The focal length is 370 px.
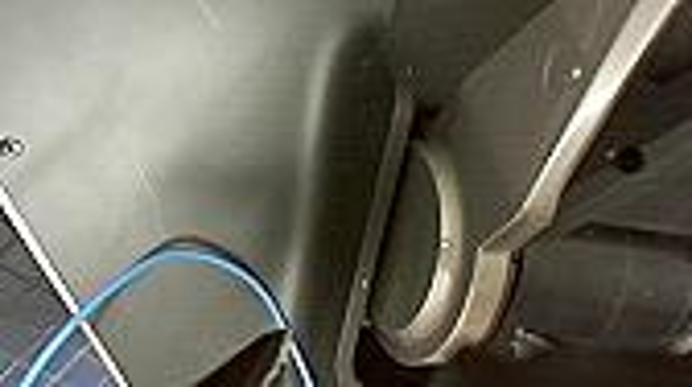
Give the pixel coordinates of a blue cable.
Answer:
(150, 261)

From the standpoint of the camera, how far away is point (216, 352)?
0.21 meters

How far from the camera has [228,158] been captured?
202 mm

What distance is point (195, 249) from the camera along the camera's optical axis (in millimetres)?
203

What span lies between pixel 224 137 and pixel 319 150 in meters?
0.05

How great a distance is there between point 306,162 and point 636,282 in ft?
0.57

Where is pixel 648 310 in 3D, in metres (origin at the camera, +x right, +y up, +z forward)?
(0.147, -0.052, 0.174)

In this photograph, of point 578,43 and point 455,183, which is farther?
point 455,183

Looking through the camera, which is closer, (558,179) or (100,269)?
(558,179)

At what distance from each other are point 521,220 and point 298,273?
0.427ft

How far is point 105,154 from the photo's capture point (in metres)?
0.18

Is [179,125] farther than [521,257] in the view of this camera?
Yes

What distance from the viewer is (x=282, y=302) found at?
0.723 feet

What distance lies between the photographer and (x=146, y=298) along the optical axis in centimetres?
19.7

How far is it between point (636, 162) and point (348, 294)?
0.458 ft

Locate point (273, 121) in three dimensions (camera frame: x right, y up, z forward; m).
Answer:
(-0.038, 0.045, 0.206)

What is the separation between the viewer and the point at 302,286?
21.9cm

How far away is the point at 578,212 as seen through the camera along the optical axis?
0.421 feet
